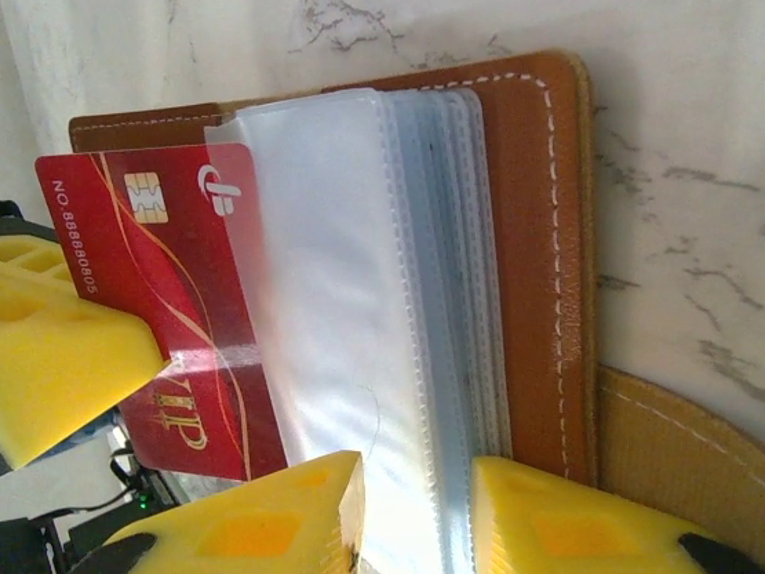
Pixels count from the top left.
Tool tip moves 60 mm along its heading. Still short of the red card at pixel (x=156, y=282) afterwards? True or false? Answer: False
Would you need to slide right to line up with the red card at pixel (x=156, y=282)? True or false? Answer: False
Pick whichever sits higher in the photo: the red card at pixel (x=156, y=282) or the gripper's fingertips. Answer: The red card at pixel (x=156, y=282)
